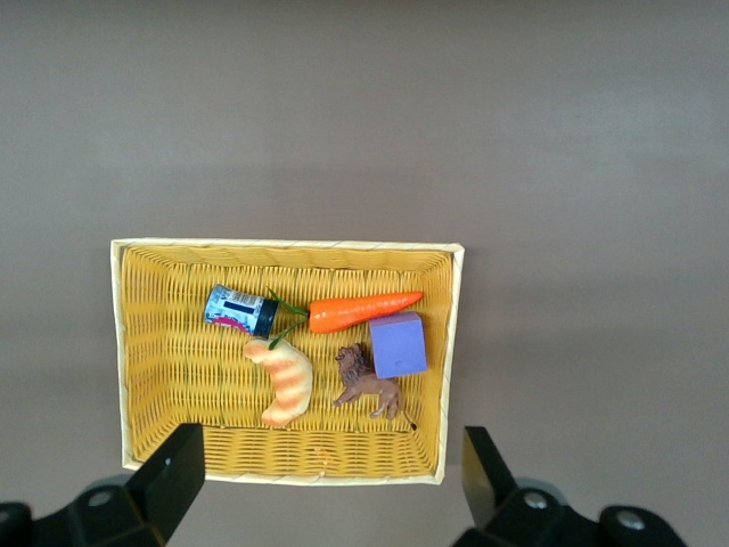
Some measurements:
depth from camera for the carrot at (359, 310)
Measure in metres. Roughly 0.530 metres from the viewpoint.
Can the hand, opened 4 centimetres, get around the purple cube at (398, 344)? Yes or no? no
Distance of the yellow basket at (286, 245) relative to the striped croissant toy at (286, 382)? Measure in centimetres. Around 17.1 centimetres, point to point.
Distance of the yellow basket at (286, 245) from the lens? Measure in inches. Somewhere near 18.8 inches.
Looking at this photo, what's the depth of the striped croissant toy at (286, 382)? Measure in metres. Estimated at 0.532 metres.
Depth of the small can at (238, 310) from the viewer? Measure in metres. It's roughly 0.510 metres from the lens.
